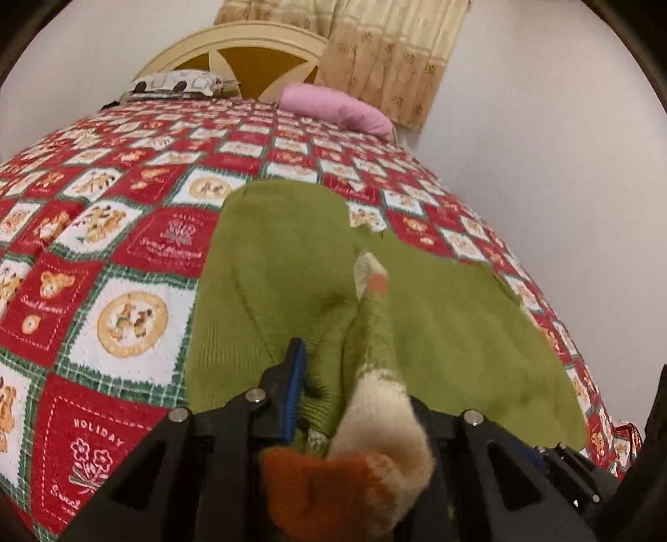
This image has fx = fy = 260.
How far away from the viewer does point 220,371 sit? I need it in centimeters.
10.8 cm
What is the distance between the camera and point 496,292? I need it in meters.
0.248 m
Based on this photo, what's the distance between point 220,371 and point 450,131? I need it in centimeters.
196.5 cm
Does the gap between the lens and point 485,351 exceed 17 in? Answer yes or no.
no
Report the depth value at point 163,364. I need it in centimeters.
10.6 cm
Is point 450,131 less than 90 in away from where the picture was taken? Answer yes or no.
yes
